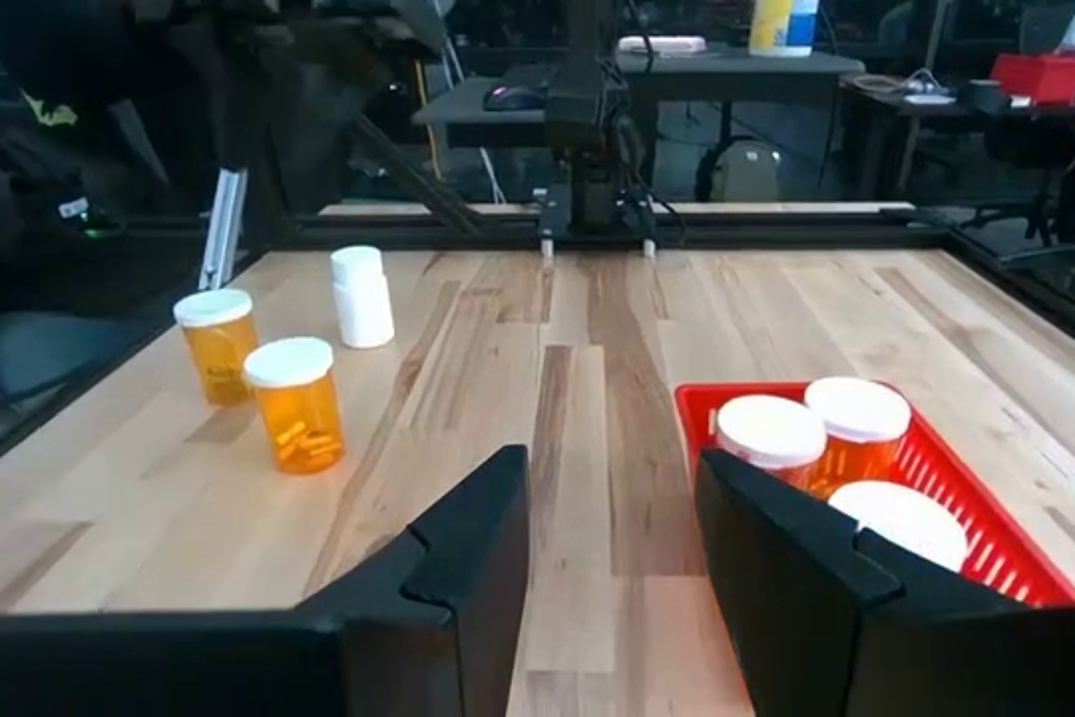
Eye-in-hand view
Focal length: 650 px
<question>Pretend the robot grabs the pill bottle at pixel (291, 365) and brings it to the slotted red basket at pixel (1008, 564). Does the gripper carry it left or right in the frame?</question>
<answer>Right.</answer>
<question>Would you say the pill bottle is narrower than 2 centimetres? Yes or no?</question>
<answer>No.</answer>
<question>In terms of distance from the camera, is the pill bottle closer or farther than the slotted red basket at pixel (1008, 564)?</question>
<answer>Farther.</answer>
<question>If the robot picked up the slotted red basket at pixel (1008, 564), which way would it have to carry it in the image to reach the pill bottle, down or up?</question>
<answer>Up.</answer>
